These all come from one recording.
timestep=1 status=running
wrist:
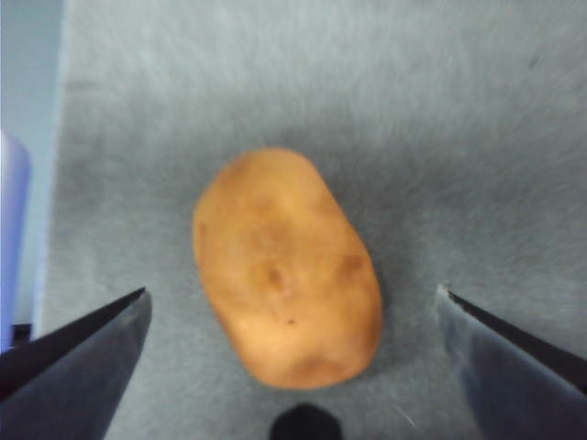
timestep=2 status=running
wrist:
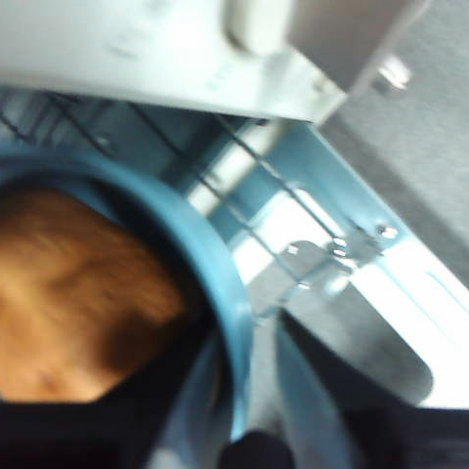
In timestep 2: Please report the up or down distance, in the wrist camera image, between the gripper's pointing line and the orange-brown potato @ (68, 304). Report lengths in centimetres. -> up: 1.1 centimetres
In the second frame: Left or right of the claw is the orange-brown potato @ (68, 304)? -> left
